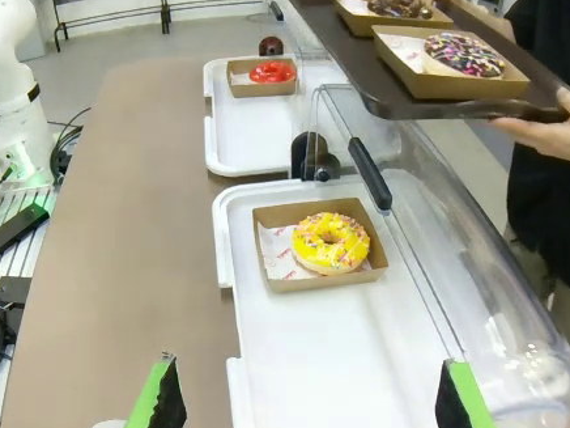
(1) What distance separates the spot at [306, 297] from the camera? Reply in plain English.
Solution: The spot at [306, 297] is at a depth of 52.9 cm.
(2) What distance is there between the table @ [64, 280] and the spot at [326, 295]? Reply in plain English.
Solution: Measured point to point, the table @ [64, 280] and the spot at [326, 295] are 33.3 cm apart.
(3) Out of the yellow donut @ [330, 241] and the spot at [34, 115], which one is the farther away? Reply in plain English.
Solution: Comparing the yellow donut @ [330, 241] with the spot at [34, 115], the object at greater depth is the spot at [34, 115].
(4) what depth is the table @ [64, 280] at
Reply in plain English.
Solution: The table @ [64, 280] is at a depth of 56.3 cm.
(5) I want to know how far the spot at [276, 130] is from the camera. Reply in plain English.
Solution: The spot at [276, 130] is at a depth of 82.0 cm.
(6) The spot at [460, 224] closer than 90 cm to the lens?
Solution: Yes
